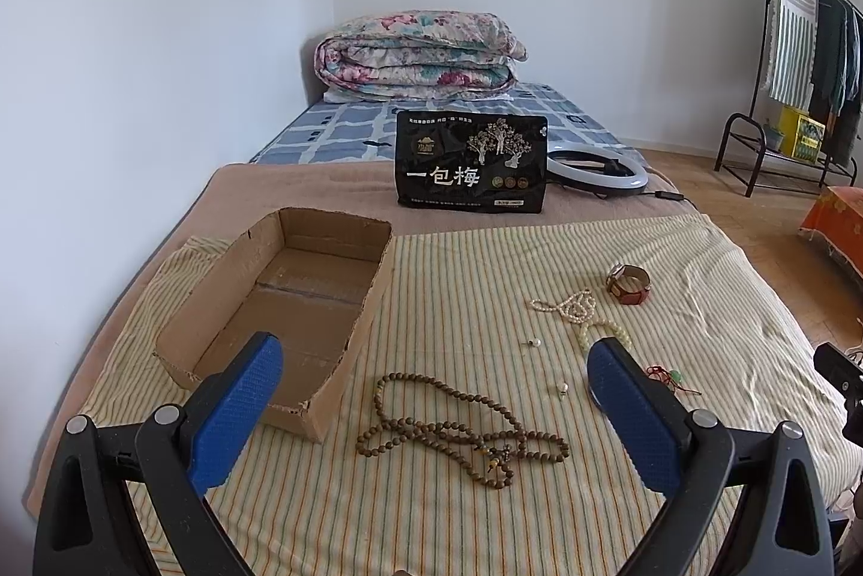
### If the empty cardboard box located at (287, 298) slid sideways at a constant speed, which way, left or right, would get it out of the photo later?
right

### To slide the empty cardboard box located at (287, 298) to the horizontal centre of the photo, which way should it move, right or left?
right

